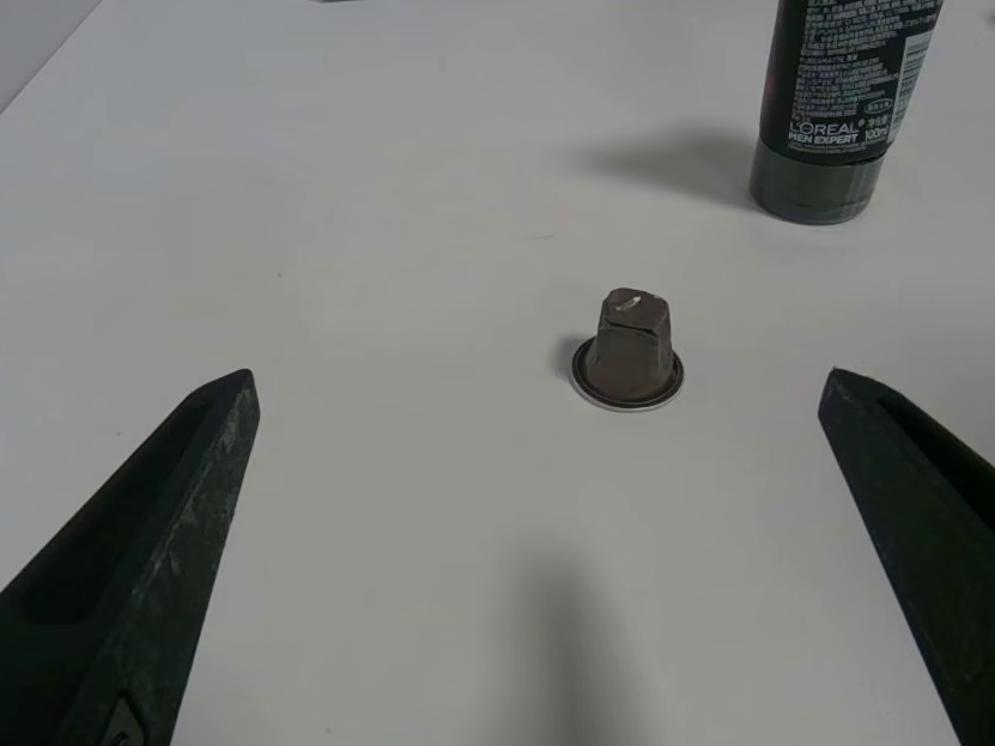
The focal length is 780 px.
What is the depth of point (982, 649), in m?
0.096
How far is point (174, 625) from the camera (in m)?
0.102
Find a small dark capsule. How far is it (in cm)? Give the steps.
Position in the image: (629, 352)
Endpoints: (609, 406), (663, 298)
Size in pixels = √((663 − 609)² + (406 − 298)²) = 121 px
True size ≈ 4.4 cm
Distance = focal length × true size ÷ size in pixels = 780 × 4.4 ÷ 121 = 28.4 cm
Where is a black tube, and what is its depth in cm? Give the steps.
Position in the image: (842, 93)
Endpoints: (767, 81), (906, 104)
Size in pixels = √((906 − 767)² + (104 − 81)²) = 141 px
True size ≈ 5.6 cm
Distance = focal length × true size ÷ size in pixels = 780 × 5.6 ÷ 141 = 31.0 cm
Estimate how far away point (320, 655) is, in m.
0.230
